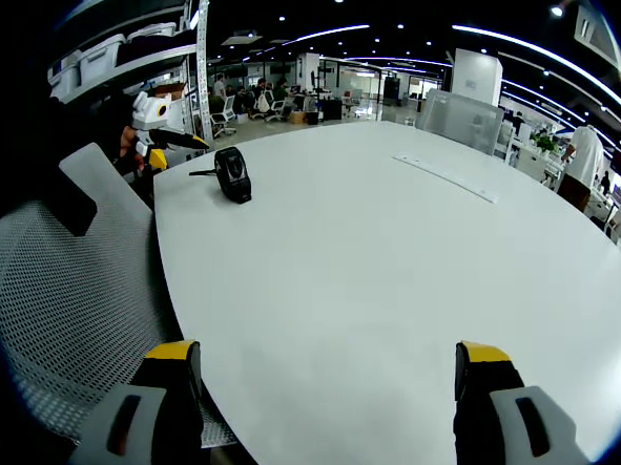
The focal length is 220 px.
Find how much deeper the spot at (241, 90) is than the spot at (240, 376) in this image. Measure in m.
4.68 m more distance.
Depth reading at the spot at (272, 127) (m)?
That's 4.14 m.
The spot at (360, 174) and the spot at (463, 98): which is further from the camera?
My answer is the spot at (463, 98).
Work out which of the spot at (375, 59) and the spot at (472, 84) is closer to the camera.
The spot at (472, 84) is nearer.
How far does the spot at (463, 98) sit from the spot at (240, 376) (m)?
approx 1.31 m
